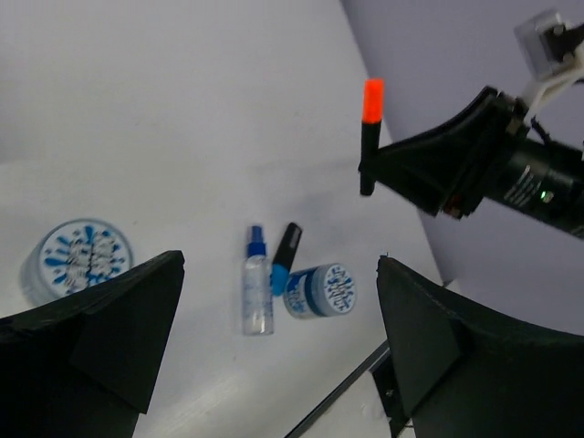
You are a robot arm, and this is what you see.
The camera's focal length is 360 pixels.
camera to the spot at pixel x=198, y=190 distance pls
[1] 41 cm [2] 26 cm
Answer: 1
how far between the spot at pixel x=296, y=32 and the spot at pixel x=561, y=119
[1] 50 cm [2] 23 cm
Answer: 1
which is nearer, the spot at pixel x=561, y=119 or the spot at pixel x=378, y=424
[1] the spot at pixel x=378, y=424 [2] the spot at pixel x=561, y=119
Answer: 1
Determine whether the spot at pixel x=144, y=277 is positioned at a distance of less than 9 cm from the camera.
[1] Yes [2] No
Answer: 2
